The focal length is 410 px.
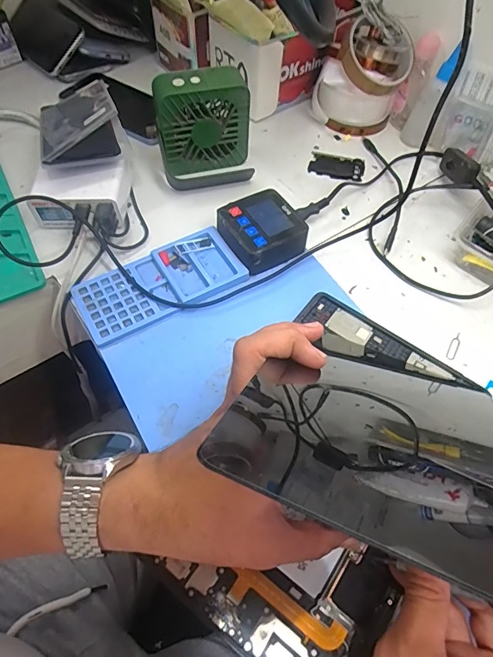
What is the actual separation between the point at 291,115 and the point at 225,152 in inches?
5.61

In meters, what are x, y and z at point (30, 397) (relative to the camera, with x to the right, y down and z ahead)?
(-0.258, 0.083, 0.492)

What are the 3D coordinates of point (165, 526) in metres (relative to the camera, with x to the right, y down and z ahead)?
(-0.045, 0.110, 0.229)

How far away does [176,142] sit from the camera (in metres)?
0.441

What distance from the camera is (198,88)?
1.340 ft

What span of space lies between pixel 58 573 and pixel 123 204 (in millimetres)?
385

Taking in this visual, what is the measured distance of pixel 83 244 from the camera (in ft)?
1.311

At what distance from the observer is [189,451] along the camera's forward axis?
0.820ft

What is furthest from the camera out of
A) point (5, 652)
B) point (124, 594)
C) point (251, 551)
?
point (124, 594)

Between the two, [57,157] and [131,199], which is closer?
[57,157]

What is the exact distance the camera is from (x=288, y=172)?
0.489 metres

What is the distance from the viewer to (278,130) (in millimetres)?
532

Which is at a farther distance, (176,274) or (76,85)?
(76,85)

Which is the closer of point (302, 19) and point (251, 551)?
point (251, 551)

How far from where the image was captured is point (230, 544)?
0.758ft

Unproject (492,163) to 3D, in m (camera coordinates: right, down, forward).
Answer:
(0.291, -0.194, 0.488)

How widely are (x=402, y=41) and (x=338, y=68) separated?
0.072 metres

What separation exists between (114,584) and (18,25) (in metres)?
0.755

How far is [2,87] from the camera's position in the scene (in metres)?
0.588

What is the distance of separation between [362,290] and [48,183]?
0.325m

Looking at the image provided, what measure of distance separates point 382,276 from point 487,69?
0.264 meters

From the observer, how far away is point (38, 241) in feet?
1.412

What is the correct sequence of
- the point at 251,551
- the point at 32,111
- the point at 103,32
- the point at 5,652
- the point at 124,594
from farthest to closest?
the point at 103,32, the point at 32,111, the point at 124,594, the point at 5,652, the point at 251,551
